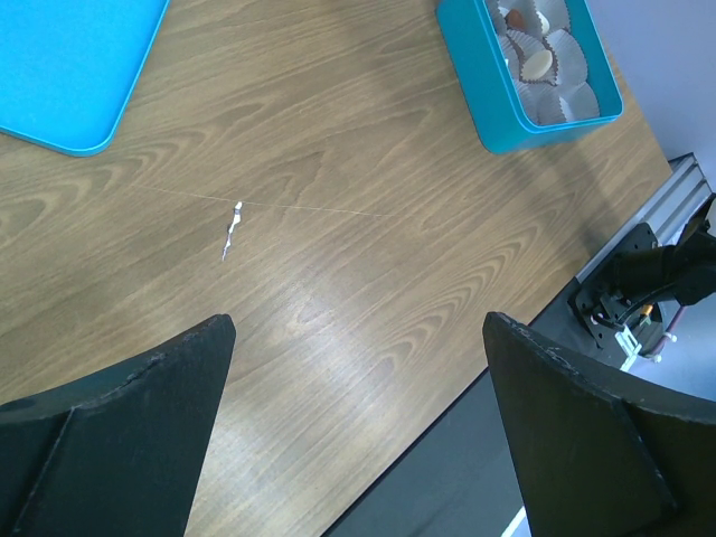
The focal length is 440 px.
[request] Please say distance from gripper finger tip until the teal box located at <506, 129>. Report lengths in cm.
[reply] 36.0 cm
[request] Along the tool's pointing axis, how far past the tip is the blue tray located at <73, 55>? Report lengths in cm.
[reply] 22.6 cm
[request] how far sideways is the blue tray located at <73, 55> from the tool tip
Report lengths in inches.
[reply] 7.8 in left
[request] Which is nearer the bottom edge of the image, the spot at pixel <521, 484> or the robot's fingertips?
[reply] the spot at pixel <521, 484>
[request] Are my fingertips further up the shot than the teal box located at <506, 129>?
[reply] no
